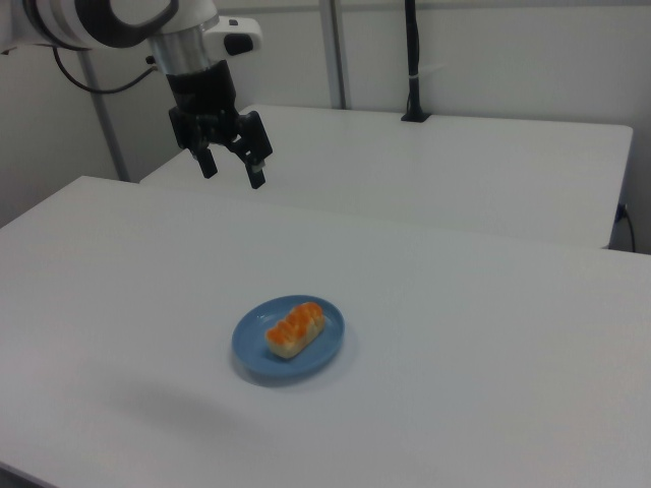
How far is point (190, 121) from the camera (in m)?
0.808
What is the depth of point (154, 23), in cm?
64.2
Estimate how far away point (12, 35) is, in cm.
65.2
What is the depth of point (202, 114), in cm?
75.2
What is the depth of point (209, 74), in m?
0.731
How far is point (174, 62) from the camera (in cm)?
70.9
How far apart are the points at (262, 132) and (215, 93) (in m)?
0.075
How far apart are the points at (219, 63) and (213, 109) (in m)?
0.059
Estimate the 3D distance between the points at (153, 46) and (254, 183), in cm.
20.7
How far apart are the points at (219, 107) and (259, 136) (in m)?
0.060
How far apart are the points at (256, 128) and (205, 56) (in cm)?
10.5
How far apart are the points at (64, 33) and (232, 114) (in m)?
0.211
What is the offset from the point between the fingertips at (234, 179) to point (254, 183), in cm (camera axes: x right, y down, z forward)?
3.2, 0.9, -3.8
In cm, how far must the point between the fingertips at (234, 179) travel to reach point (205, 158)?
5.1
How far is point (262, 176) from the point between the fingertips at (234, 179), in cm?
5.6
